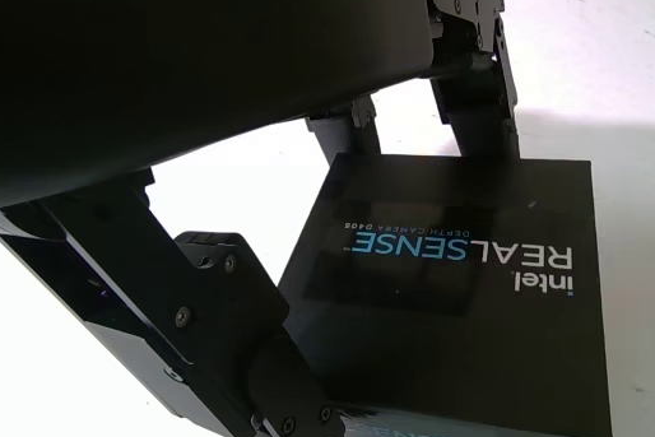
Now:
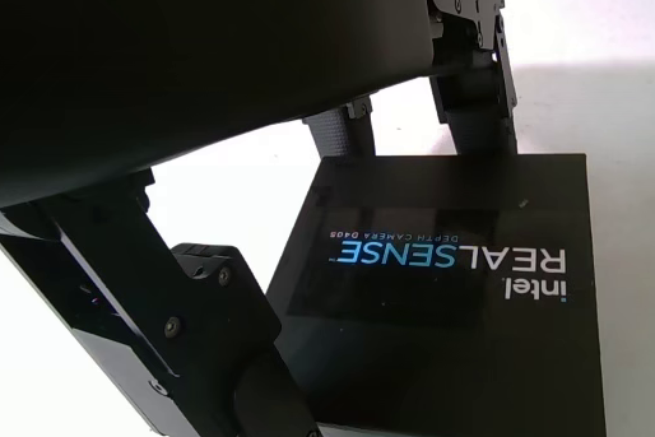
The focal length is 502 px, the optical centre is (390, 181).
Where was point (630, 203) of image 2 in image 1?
[608, 228]
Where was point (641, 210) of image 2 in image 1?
[618, 236]
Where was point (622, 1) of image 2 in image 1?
[598, 56]
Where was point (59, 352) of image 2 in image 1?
[51, 324]
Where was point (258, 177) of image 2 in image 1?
[263, 173]
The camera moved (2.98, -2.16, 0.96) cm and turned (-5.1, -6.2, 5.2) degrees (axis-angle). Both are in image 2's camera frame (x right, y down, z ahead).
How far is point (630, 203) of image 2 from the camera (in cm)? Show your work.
Same point in image 1: (608, 228)
Lens distortion: small
Without the rotation = (608, 228) rotated by (5.1, 6.2, -5.2) degrees = (677, 161)
Shift in x = 677 - 630 = 47 px
Pixels from centre = 677 - 390 = 287 px
Depth = (focal length · move right - pixels from centre · move ahead) / shift = (502 · 2.98 - 287 · 0.96) / 47 = (1495.96 - 275.52) / 47 = 1220.44 / 47 = 26.0 cm
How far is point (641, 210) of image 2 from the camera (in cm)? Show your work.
Same point in image 1: (618, 236)
Lens distortion: small
Without the rotation = (618, 236) rotated by (5.1, 6.2, -5.2) degrees = (688, 168)
Shift in x = 688 - 641 = 47 px
Pixels from centre = 688 - 390 = 298 px
Depth = (focal length · move right - pixels from centre · move ahead) / shift = (502 · 2.98 - 298 · 0.96) / 47 = (1495.96 - 286.08) / 47 = 1209.88 / 47 = 25.7 cm
